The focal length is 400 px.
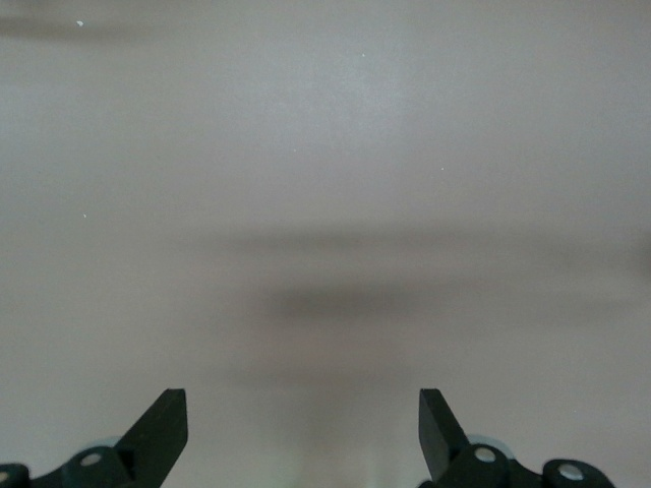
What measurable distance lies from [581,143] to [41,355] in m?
0.842

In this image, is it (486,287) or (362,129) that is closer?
(362,129)

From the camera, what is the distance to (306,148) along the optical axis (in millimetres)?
516

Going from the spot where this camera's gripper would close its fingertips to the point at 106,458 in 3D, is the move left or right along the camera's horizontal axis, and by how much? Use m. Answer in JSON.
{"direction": "left", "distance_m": 0.049}

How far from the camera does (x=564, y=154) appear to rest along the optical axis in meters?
0.506

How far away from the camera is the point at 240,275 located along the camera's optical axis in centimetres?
56.7

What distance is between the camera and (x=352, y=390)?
2.007ft

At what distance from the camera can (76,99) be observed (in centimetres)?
50.9

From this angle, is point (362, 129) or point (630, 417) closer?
point (362, 129)

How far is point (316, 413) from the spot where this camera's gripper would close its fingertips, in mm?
502

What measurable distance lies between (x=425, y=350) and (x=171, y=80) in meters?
0.511

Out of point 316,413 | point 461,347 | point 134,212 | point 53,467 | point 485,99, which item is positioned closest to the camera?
point 485,99

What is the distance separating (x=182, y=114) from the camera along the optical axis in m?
0.510

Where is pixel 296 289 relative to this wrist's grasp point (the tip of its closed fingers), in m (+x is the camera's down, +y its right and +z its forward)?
(-0.003, -0.036, 0.406)

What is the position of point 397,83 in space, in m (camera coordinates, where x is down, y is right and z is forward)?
(-0.206, 0.086, 0.491)

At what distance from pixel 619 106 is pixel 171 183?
0.586 m

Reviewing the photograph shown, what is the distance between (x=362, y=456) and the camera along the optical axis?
2.117ft

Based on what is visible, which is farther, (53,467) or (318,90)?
(53,467)

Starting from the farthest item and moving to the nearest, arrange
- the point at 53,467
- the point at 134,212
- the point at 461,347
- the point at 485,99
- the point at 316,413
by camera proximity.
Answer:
the point at 53,467
the point at 316,413
the point at 461,347
the point at 134,212
the point at 485,99

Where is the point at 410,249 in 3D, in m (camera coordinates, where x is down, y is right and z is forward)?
(0.002, 0.113, 0.548)

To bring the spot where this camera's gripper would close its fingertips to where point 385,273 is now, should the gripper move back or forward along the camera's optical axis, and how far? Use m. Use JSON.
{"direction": "forward", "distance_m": 0.395}

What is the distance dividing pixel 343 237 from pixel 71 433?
56.7 cm

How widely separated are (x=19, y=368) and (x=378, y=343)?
1.871 ft

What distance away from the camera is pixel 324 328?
23.06 inches

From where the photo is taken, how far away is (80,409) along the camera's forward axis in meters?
0.641

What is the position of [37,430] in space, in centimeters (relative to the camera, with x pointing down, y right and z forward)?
(30.5, -48.8, 65.5)

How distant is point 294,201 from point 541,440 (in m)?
0.543
